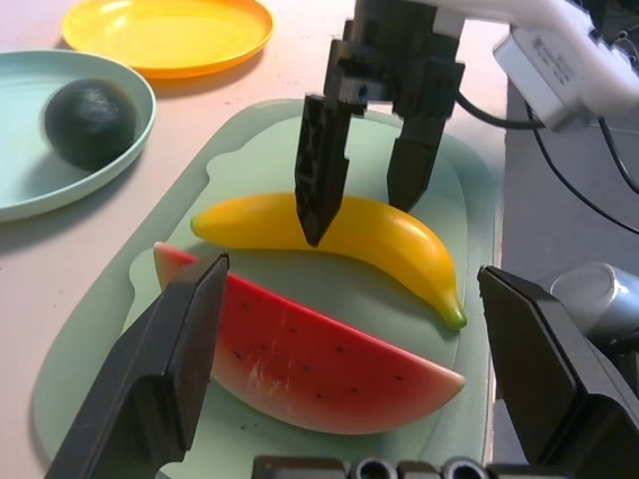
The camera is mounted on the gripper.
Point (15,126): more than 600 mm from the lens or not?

No

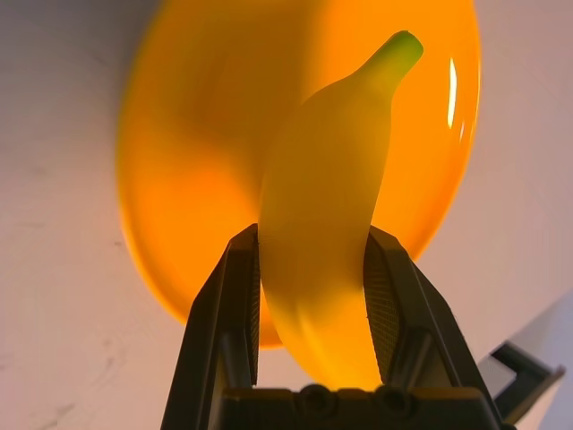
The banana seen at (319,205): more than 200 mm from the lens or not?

No

